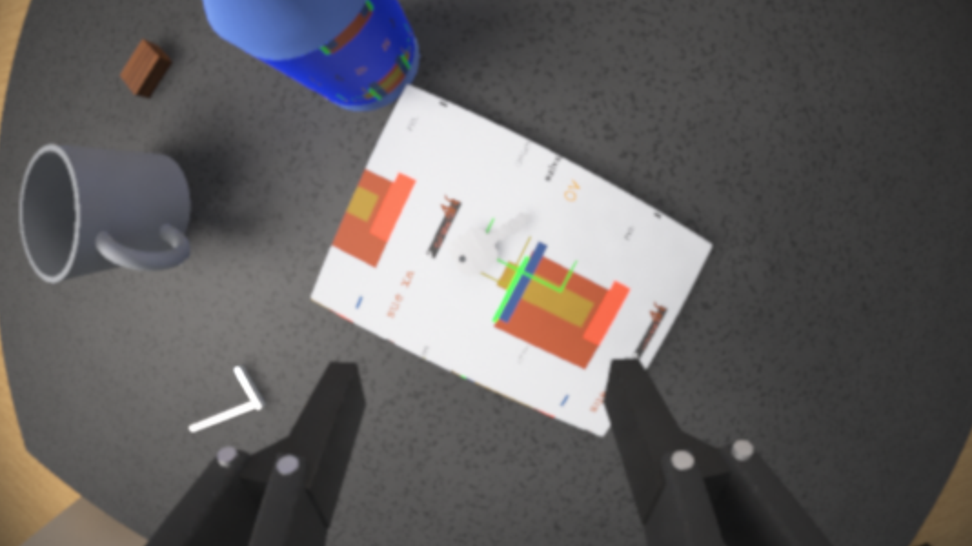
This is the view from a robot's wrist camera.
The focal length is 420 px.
Tell me the along-axis distance from the gripper's tips to the block. In millimetres, please. Just the number.
152

what sideways move puts the gripper in line with the block in millimetres? Just the number. Positive means right.
-228

52mm forward along the gripper axis — would that still leave it short of the hex key near (x=235, y=408)? True or false?
True.

In your own frame, how far and which ways do you need to move to touch the mug in millimetres? Just the number. Positive means right and up and forward.
-195, 36, 68

Tell me if the spot at pixel (x=814, y=226) is further right than the fingers. True or false?
True.

Looking through the wrist camera, do I go up or down to face the hex key near (x=235, y=408) head-on?
down

